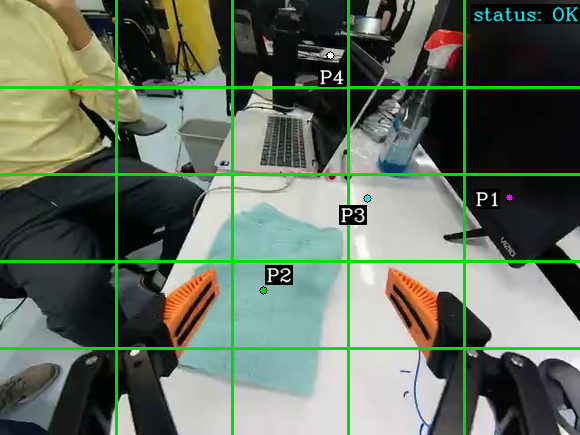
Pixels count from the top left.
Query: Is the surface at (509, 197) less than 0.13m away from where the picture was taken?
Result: No.
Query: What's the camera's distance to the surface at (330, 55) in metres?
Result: 1.672m, roughly.
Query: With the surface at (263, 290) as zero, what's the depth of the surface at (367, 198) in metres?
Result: Around 0.191m, I think.
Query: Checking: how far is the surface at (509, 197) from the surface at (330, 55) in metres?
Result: Approximately 1.861m.
